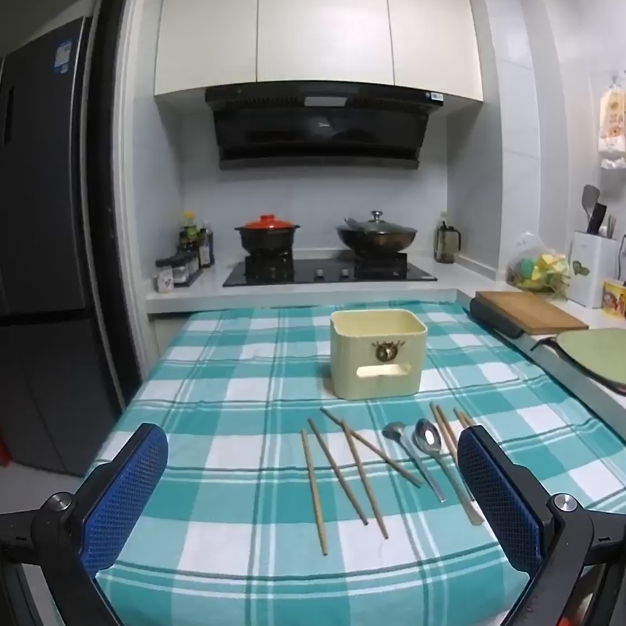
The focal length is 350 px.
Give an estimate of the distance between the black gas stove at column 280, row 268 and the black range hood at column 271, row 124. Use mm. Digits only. 591
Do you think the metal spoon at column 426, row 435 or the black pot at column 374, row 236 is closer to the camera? metal spoon
